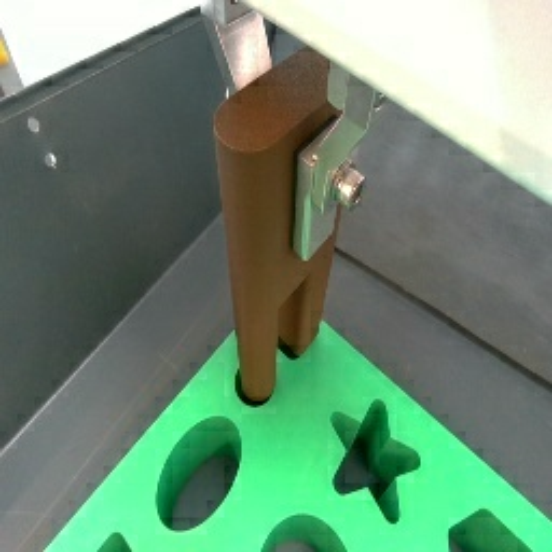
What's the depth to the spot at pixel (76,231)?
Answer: Approximately 25.6 centimetres
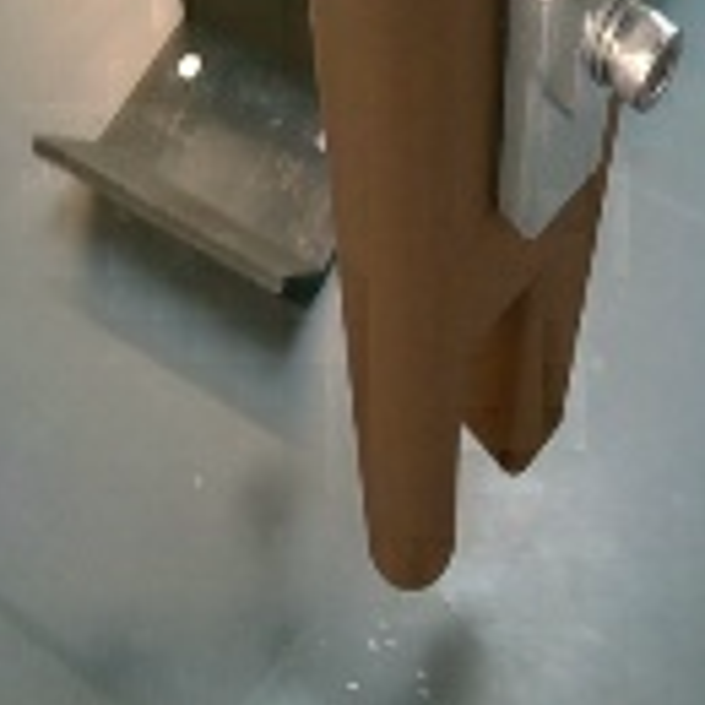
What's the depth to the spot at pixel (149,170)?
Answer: Approximately 39.0 centimetres
